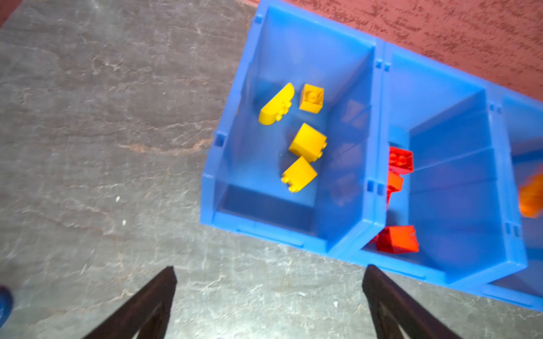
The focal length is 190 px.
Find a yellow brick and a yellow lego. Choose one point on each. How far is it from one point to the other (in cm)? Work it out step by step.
Yellow brick: at (308, 145), depth ≈ 26.5 cm
Yellow lego: at (274, 110), depth ≈ 26.8 cm
Gap across the image ≈ 6.6 cm
Depth gap = 26.8 - 26.5 = 0.3 cm
Total distance = √(gap across the image² + depth gap²) = √(6.6² + 0.3²) = 6.6 cm
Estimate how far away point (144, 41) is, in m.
0.298
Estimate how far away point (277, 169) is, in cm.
28.0
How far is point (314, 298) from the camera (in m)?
0.249
